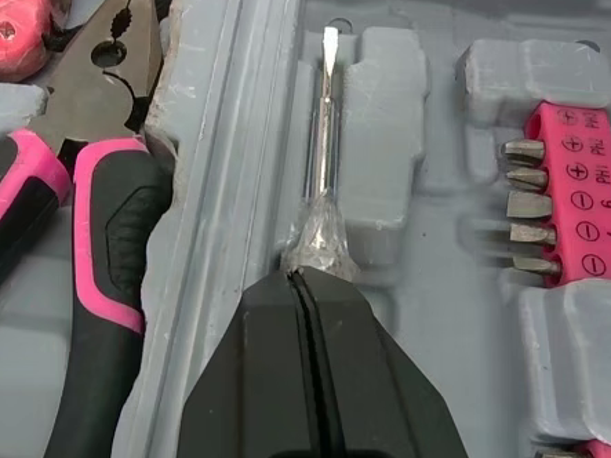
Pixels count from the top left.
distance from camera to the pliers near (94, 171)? As far as I can tell, the pliers near (94, 171) are 4.4 in from the camera.
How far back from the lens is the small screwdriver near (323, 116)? Measured from the camera, the small screwdriver near (323, 116) is 5.1 in away.
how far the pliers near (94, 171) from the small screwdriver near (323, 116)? In the real scene, the pliers near (94, 171) and the small screwdriver near (323, 116) are separated by 2.1 in, point to point.
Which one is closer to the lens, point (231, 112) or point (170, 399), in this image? Looking at point (231, 112) and point (170, 399), what sits nearer the lens is point (170, 399).
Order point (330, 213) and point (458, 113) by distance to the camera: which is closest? Comparing point (330, 213) and point (458, 113), the smaller distance from the camera belongs to point (330, 213).
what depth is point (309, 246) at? The depth of point (309, 246) is 4.2 in.
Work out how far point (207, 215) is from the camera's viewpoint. The scene depth at point (207, 215) is 4.4 in.
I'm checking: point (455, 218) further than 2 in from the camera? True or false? true
